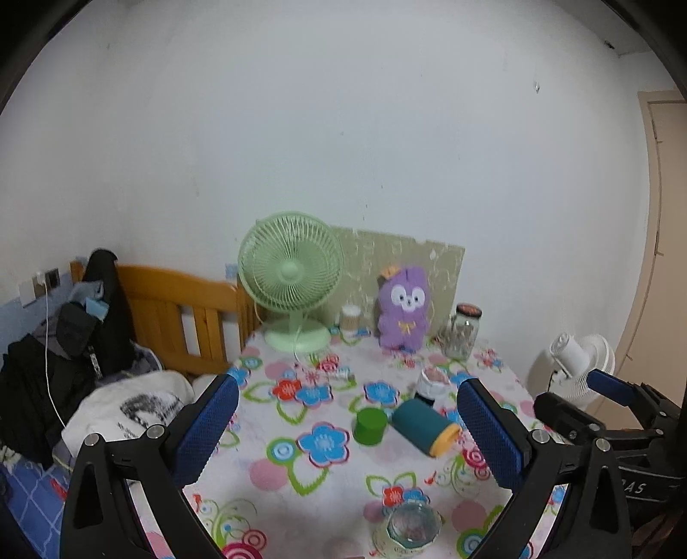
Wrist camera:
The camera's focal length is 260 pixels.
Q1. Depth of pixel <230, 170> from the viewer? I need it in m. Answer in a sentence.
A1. The range from the camera to pixel <230, 170> is 0.625 m.

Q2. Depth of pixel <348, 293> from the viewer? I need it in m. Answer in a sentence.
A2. The range from the camera to pixel <348, 293> is 0.750 m.

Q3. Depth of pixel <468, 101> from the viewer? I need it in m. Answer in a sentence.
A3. The range from the camera to pixel <468, 101> is 0.540 m.

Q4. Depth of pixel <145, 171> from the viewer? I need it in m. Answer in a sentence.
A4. The range from the camera to pixel <145, 171> is 0.604 m.

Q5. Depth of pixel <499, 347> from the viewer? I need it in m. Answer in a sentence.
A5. The range from the camera to pixel <499, 347> is 0.807 m.

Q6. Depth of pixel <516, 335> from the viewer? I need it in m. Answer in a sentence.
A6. The range from the camera to pixel <516, 335> is 0.792 m.

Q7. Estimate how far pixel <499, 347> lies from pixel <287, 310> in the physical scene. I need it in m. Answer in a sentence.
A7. The real-world distance between pixel <287, 310> and pixel <499, 347> is approximately 0.724 m.

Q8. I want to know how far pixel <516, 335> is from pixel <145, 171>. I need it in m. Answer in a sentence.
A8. The distance separating pixel <516, 335> and pixel <145, 171> is roughly 1.392 m.

